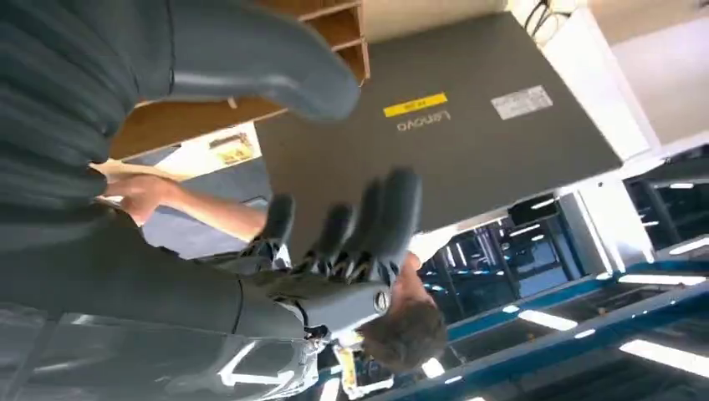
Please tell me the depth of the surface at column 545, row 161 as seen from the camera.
Approximately 37.4 cm.
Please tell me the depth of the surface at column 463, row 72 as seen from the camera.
Approximately 42.7 cm.
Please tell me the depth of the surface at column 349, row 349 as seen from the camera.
Approximately 211.0 cm.
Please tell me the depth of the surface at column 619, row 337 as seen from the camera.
Approximately 410.5 cm.
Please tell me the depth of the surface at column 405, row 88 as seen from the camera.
Approximately 42.0 cm.
